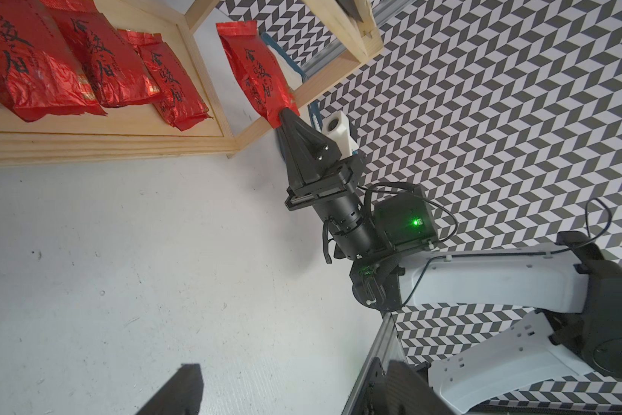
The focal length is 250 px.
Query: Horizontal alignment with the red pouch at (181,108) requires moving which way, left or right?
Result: Left.
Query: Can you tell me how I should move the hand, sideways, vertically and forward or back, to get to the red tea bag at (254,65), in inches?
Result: Left: 1.1 in, up: 4.3 in, forward: 9.6 in.
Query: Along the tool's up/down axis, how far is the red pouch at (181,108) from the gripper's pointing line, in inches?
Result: Up: 2.8 in.
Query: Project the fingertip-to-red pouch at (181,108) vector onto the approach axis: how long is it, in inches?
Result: 9.2 in.
